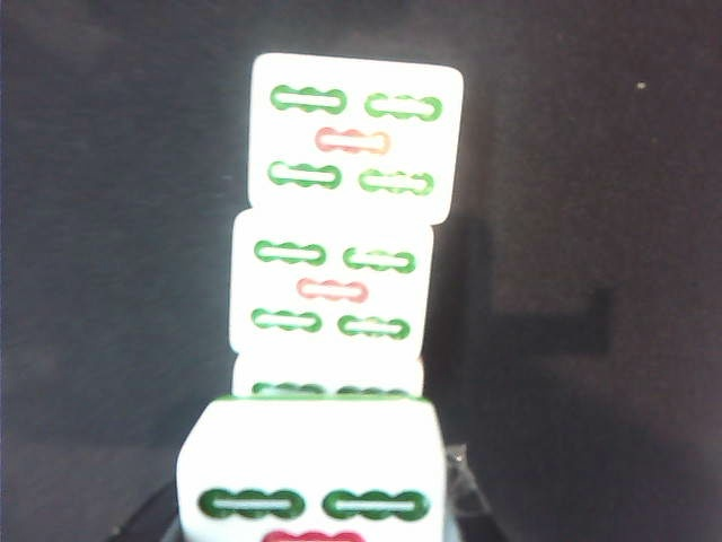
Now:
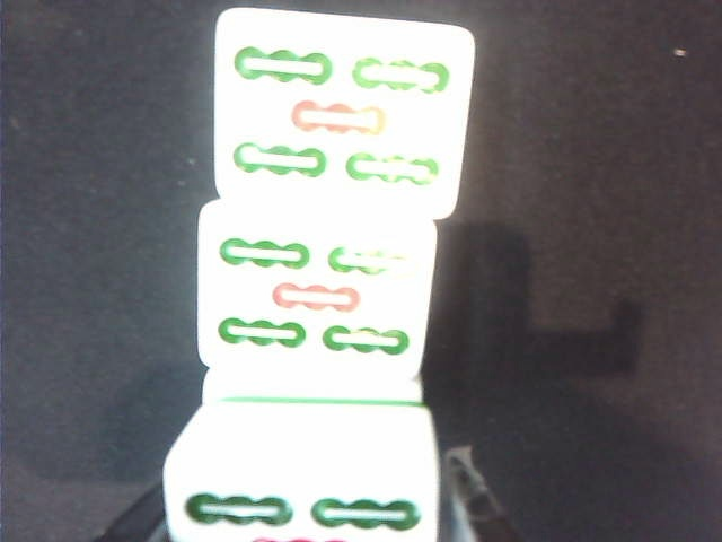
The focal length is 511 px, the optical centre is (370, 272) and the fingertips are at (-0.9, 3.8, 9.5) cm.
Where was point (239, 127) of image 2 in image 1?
[271, 148]
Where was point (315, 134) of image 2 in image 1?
[333, 154]
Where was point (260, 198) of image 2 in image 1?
[287, 206]
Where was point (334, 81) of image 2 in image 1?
[349, 111]
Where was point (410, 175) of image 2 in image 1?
[411, 187]
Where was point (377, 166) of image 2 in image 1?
[384, 180]
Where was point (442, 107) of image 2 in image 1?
[437, 132]
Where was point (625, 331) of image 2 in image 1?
[597, 319]
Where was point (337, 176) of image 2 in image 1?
[351, 188]
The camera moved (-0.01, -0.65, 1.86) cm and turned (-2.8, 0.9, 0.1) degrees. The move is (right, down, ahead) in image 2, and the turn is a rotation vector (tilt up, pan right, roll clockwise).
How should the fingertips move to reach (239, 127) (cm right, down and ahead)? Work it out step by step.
Same point in image 1: (271, 148)
Lens distortion: small
With the camera's turn undone = (271, 148) rotated by (2.8, -0.9, -0.1) degrees = (261, 121)
Disparity in x = 261 − 239 = 22 px
Pixels from centre = 261 − 370 = -109 px
Depth = (focal length × move right − pixels from centre × move ahead) ÷ disparity = (511 × (-0.01) − (-109) × 1.86) ÷ 22 = (-5.11 − (-202.74)) ÷ 22 = 197.63 ÷ 22 = 9.0 cm
Right of the camera = (x − centre x) × depth ÷ focal length = (239 − 370) × 9.0 ÷ 511 = -2.3 cm
Down from the camera = (y − centre y) × depth ÷ focal length = (127 − 272) × 9.0 ÷ 511 = -2.6 cm
From the fingertips = (right, down, depth) − fingertips = (-2.3, -2.6, 9.0) − (-0.9, 3.8, 9.5) = (-1.4, -6.4, -0.5) cm
Is that point where the fingertips would close? no
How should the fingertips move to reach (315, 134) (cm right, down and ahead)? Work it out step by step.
Same point in image 1: (333, 154)
Lens distortion: small
With the camera's turn undone = (333, 154) rotated by (2.8, -0.9, -0.1) degrees = (324, 127)
Disparity in x = 324 − 315 = 9 px, too small to triangulate
Depth ≈ 9.2 cm
Right of the camera = (x − centre x) × depth ÷ focal length = (315 − 370) × 9.2 ÷ 511 = -1.0 cm
Down from the camera = (y − centre y) × depth ÷ focal length = (134 − 272) × 9.2 ÷ 511 = -2.5 cm
From the fingertips = (right, down, depth) − fingertips = (-1.0, -2.5, 9.2) − (-0.9, 3.8, 9.5) = (-0.1, -6.3, -0.3) cm
Is that point where the fingertips would close? no
